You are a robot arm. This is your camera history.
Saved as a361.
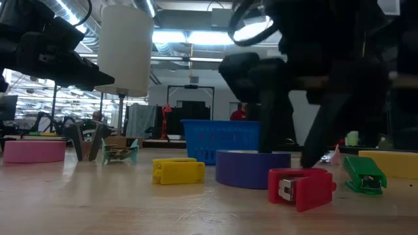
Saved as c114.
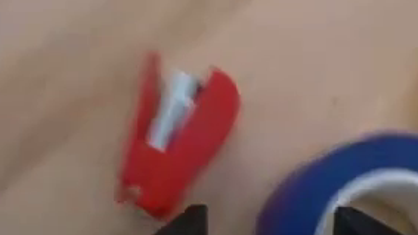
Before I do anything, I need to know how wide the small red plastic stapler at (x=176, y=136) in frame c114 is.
0.8 inches

